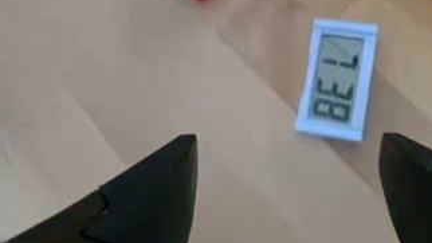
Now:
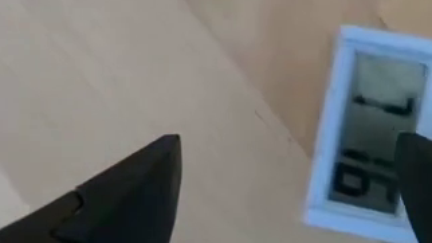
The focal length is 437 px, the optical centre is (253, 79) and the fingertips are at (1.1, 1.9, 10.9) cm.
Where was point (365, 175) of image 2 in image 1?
[331, 104]
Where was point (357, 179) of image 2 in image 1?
[326, 106]
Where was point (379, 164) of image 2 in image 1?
[339, 97]
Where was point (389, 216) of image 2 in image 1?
[346, 125]
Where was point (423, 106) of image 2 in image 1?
[362, 61]
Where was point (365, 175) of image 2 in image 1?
[331, 104]
